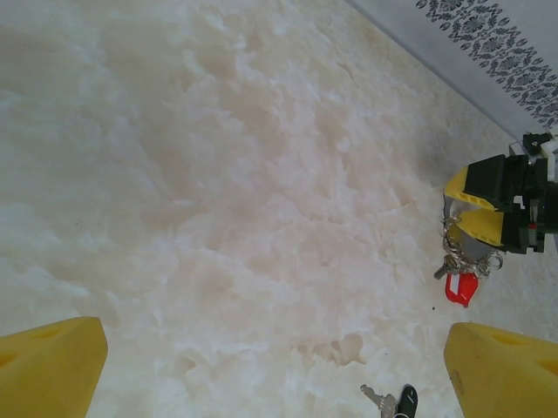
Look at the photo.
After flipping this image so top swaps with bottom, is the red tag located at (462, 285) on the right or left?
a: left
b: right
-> b
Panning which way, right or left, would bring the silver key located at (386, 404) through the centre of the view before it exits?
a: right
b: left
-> a
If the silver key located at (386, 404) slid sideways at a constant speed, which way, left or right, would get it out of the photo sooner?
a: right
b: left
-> a
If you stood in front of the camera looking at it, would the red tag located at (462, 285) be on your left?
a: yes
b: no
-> a
